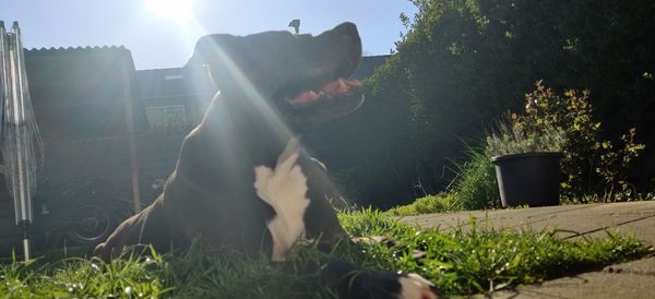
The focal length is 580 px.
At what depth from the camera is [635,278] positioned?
1922 mm

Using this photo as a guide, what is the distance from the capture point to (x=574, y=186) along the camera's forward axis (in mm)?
6957

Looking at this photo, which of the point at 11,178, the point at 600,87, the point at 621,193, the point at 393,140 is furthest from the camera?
the point at 393,140

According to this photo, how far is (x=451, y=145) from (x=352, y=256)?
8.22 m

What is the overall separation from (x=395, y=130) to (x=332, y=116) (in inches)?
338

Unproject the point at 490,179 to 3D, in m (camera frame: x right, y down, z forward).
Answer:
(2.05, 0.38, 7.21)

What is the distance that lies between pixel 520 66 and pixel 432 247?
22.6 ft

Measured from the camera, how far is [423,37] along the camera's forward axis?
10992 mm

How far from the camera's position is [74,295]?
2.15 metres

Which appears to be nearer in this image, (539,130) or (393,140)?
(539,130)

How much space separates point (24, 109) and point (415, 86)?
737 centimetres

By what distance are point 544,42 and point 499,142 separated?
232cm

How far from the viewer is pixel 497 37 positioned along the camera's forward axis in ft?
30.5

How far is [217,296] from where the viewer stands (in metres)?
1.99

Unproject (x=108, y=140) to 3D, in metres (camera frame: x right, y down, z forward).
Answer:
(-3.32, -0.14, 8.74)

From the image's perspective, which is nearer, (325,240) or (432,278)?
(432,278)

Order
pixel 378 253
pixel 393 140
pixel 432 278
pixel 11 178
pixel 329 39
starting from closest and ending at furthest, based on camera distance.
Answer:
pixel 432 278, pixel 378 253, pixel 329 39, pixel 11 178, pixel 393 140

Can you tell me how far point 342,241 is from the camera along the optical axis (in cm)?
268

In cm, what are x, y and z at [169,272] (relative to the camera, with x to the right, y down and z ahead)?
(-63, 49, 230)

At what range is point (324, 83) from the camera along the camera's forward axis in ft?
10.3

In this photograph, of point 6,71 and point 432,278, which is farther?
point 6,71

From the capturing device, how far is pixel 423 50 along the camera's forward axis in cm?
1088

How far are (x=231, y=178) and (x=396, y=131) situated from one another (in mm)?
9087
